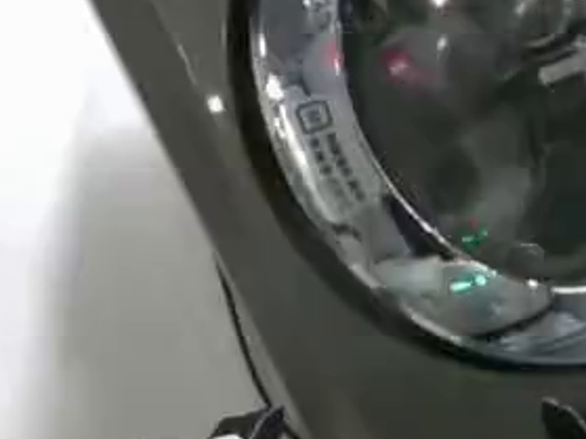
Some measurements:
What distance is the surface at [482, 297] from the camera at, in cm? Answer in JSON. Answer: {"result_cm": 57.3}
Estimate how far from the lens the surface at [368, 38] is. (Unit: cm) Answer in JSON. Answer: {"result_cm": 60.9}
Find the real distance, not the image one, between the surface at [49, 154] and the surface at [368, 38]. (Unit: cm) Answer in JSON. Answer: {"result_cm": 83.1}
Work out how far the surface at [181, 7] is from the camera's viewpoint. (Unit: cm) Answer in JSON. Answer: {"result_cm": 58.4}
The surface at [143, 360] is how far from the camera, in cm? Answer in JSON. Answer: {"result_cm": 124.3}
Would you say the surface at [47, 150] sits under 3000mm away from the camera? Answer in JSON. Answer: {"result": true}
